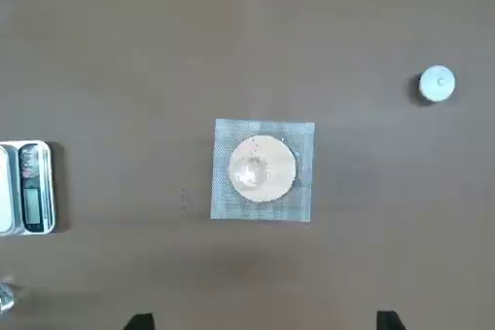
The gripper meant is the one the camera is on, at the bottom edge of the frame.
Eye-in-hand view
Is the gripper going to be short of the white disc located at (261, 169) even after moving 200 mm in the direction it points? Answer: yes
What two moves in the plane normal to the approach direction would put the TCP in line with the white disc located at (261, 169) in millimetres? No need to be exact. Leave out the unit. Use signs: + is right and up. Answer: (-28, +34)
